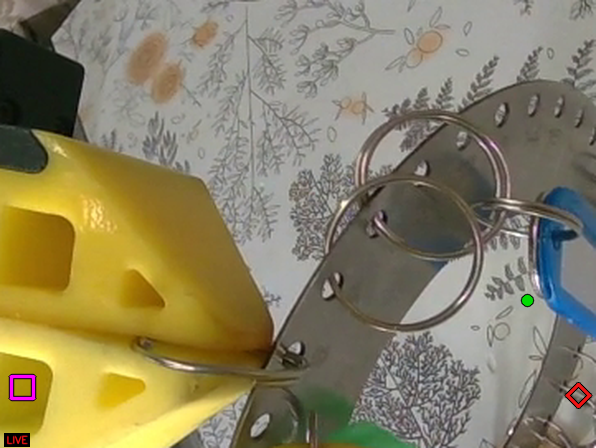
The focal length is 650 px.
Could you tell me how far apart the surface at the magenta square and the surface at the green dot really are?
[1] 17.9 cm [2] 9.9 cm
[1] 17.9 cm

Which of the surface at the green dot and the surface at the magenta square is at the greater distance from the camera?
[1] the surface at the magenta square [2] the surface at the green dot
[2] the surface at the green dot

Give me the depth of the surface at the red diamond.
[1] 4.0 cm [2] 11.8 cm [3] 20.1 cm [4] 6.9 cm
[3] 20.1 cm

